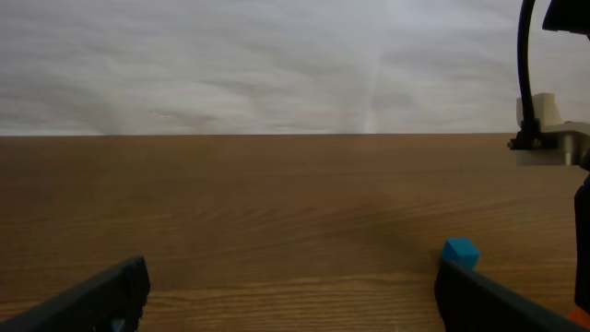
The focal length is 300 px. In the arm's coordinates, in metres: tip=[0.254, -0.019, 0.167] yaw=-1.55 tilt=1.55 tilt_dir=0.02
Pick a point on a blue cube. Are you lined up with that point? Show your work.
Blue cube: pixel (459, 252)
Spot straight below the gripper: below the picture
Gap right in the picture ≈ 0.185 m
Gap up in the picture ≈ 0.185 m
Picture right, in the arm's axes = (cos(yaw), sin(yaw)) = (cos(-1.55), sin(-1.55)) = (0.021, -1.000)
Picture up, in the arm's axes = (-sin(yaw), cos(yaw)) = (1.000, 0.021)
Move = gap right * picture right + gap up * picture up = 0.185 * (0.021, -1.000) + 0.185 * (1.000, 0.021) = (0.189, -0.181) m
Goal = tip + move = (0.254, -0.019) + (0.189, -0.181) = (0.443, -0.200) m
Distance to move = sqrt(0.189^2 + (-0.181)^2) = 0.262 m
Lined up (within 0.02 m)? 0.262 >= 0.02, so no
